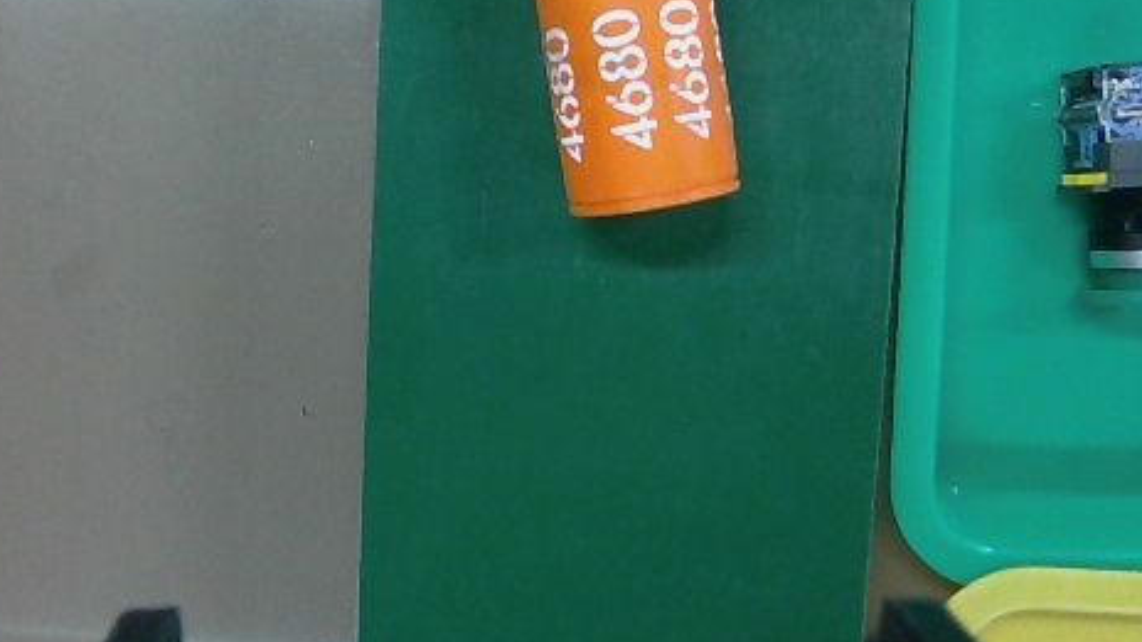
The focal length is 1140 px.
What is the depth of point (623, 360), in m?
0.326
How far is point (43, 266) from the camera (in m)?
0.403
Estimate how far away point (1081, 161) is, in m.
0.371
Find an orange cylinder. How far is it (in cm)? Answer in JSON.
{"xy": [636, 70], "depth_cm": 29.1}
